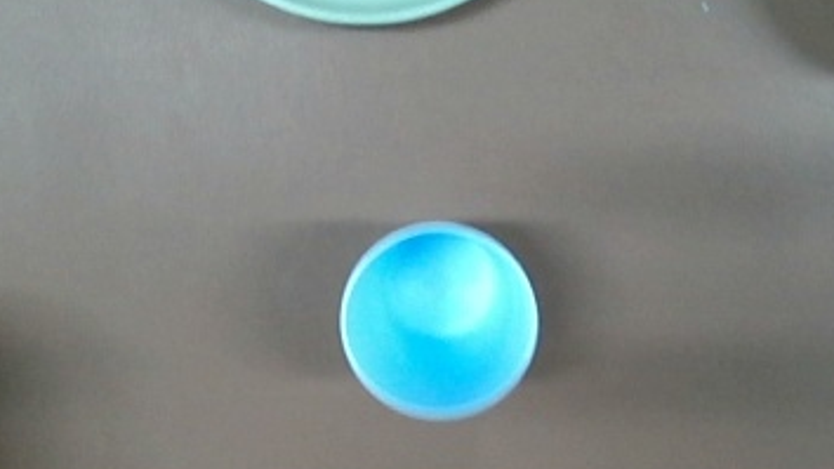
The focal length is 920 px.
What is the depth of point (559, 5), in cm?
40.7
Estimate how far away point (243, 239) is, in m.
0.437
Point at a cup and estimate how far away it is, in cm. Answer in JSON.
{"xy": [437, 305], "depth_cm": 43.3}
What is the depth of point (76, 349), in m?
0.453
